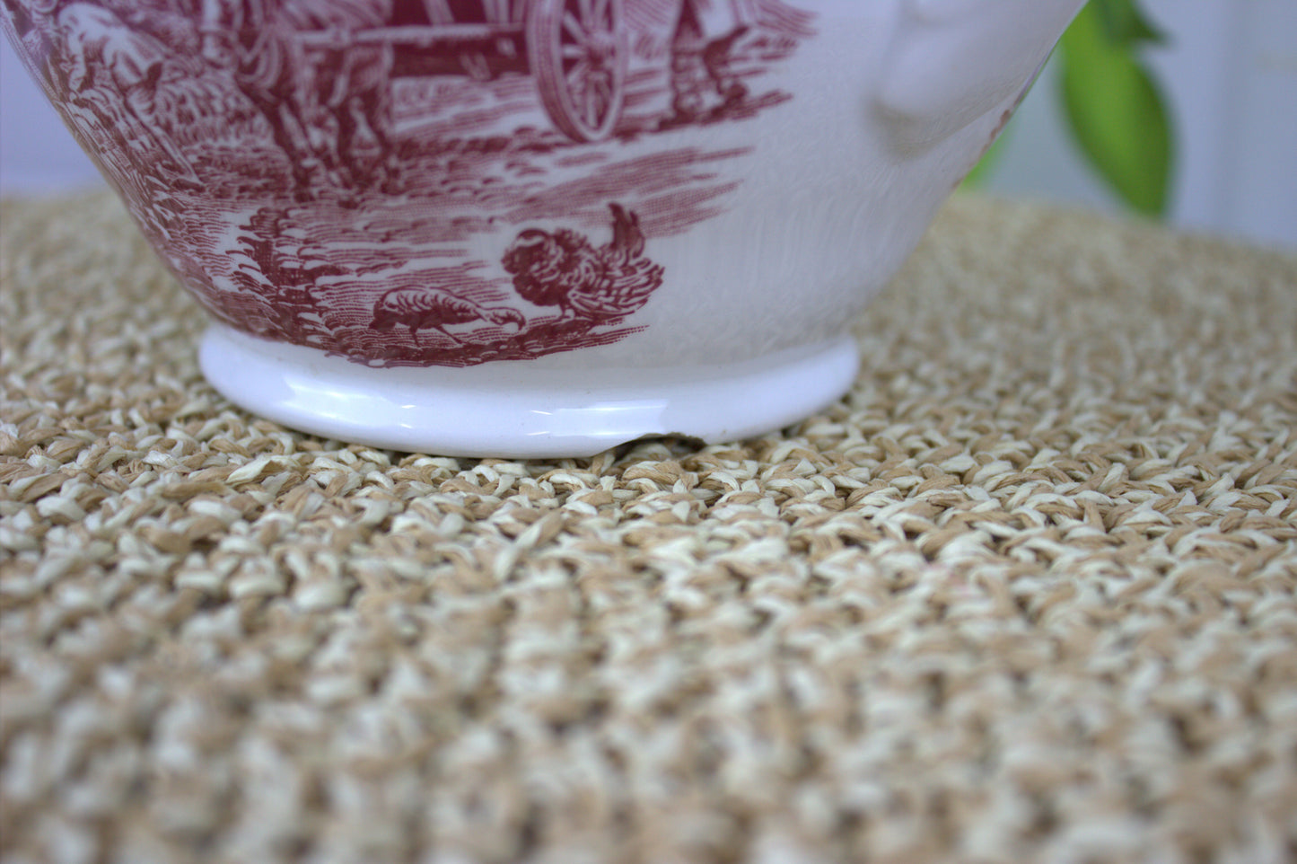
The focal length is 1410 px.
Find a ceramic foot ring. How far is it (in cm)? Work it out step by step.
Pixel: (521, 397)
Edge pixels: (204, 371), (836, 397)
Span in the image = sqrt((836 - 204)^2 + (397 - 371)^2) = 633 px
True span: about 8.0 cm
Depth = focal length * true span / span in the image = 1410 * 8.0 / 633 = 17.8 cm
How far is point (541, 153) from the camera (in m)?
0.154
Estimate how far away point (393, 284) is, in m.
0.166
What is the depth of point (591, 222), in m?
0.160
